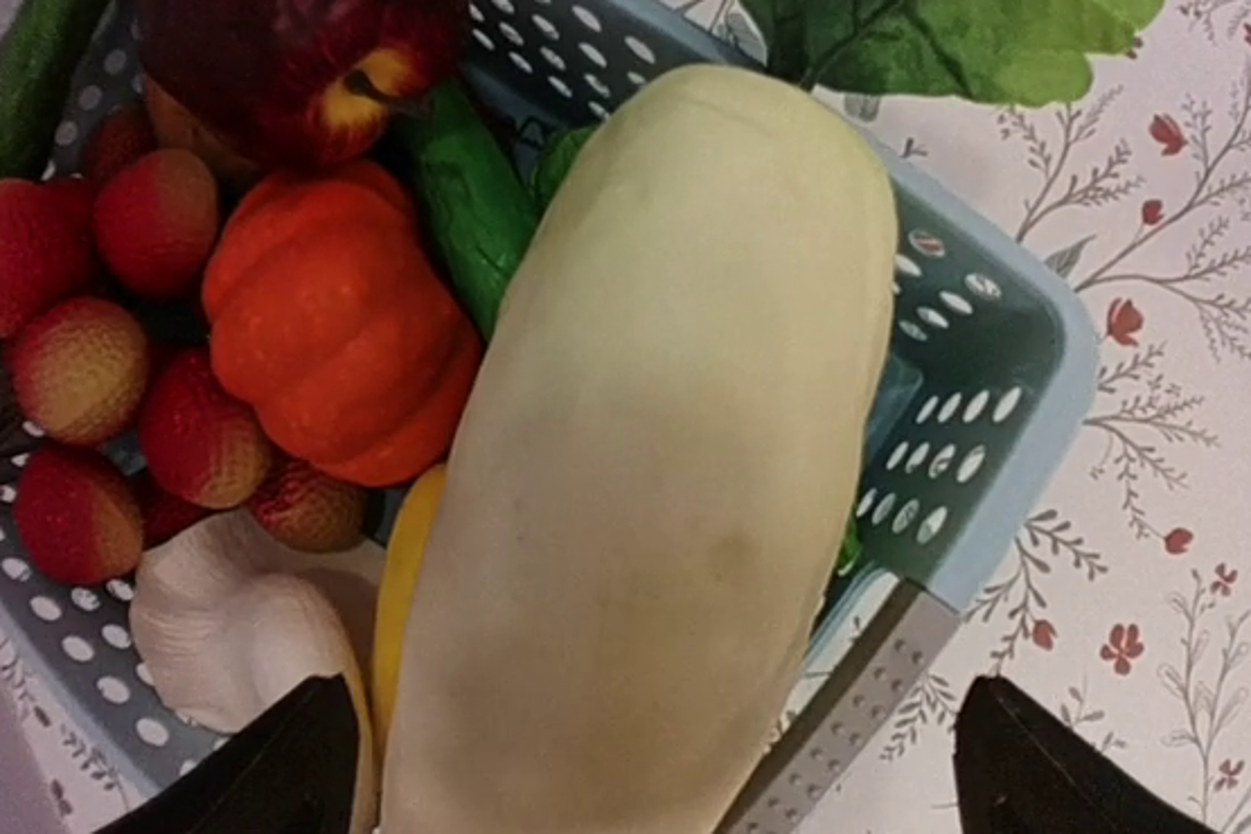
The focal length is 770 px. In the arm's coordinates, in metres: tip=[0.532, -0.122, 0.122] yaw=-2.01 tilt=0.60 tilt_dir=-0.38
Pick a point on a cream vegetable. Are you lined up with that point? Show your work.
Cream vegetable: at (639, 533)
Spot straight below the gripper: (657, 712)
Error right in the image ≈ -0.002 m
Error up in the image ≈ 0.026 m
Image right, in the arm's axes = (cos(yaw), sin(yaw)) = (cos(-2.01), sin(-2.01)) = (-0.425, -0.905)
Image up, in the arm's axes = (-sin(yaw), cos(yaw)) = (0.905, -0.425)
Move = error right × image right + error up × image up = -0.002 × (-0.425, -0.905) + 0.026 × (0.905, -0.425) = (0.024, -0.009) m
Target = tip + move = (0.532, -0.122) + (0.024, -0.009) = (0.556, -0.131) m
Length of the move = √(0.024² + (-0.009)²) = 0.026 m
Lined up (within 0.02 m)? 0.026 ≥ 0.02, so no
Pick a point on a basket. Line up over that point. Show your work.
Basket: at (983, 397)
Spot straight below the gripper: (657, 712)
Error right in the image ≈ 0.071 m
Error up in the image ≈ 0.048 m
Image right, in the arm's axes = (cos(yaw), sin(yaw)) = (cos(-2.01), sin(-2.01)) = (-0.425, -0.905)
Image up, in the arm's axes = (-sin(yaw), cos(yaw)) = (0.905, -0.425)
Move = error right × image right + error up × image up = 0.071 × (-0.425, -0.905) + 0.048 × (0.905, -0.425) = (0.013, -0.085) m
Target = tip + move = (0.532, -0.122) + (0.013, -0.085) = (0.545, -0.207) m
Length of the move = √(0.013² + (-0.085)²) = 0.086 m
Lined up to begin with (within 0.02 m)? 0.086 ≥ 0.02, so no
